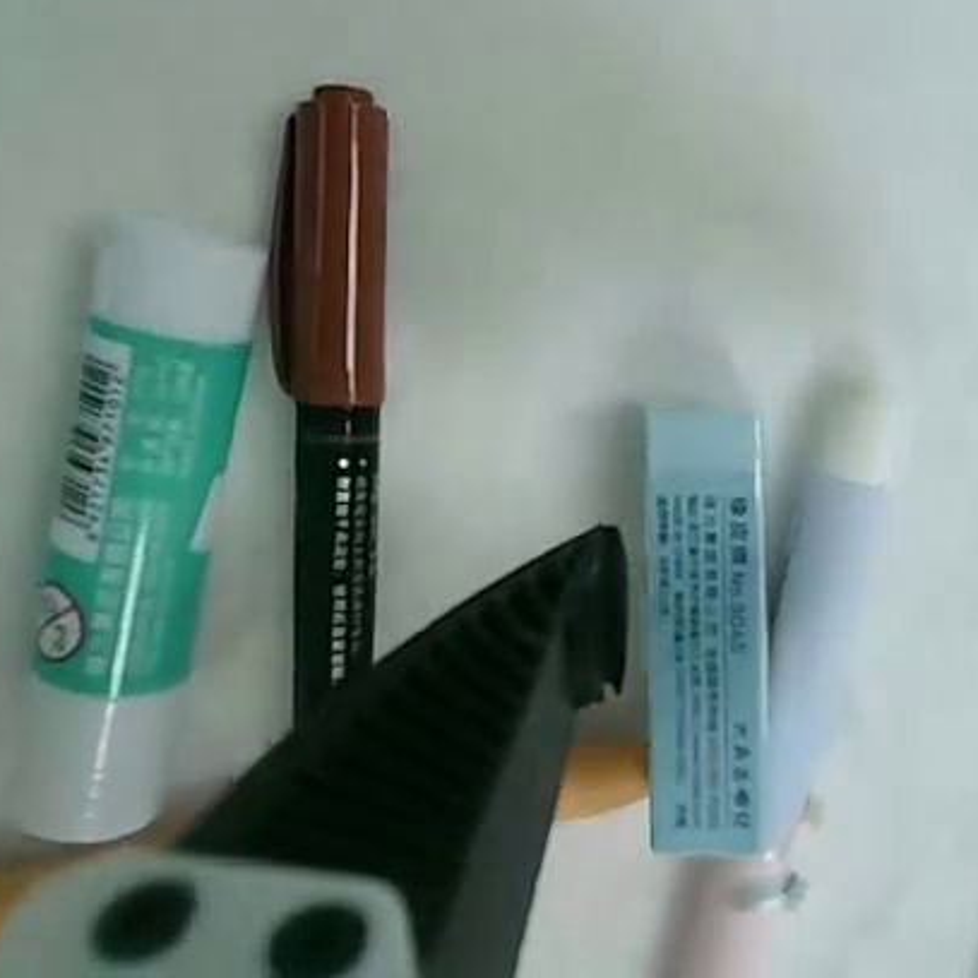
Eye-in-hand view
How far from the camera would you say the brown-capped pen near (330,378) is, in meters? 0.143m
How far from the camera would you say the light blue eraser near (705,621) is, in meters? 0.149m
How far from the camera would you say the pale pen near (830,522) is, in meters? 0.174m
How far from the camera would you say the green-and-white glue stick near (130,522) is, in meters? 0.139m
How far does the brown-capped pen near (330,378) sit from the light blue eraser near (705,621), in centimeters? 6.0cm
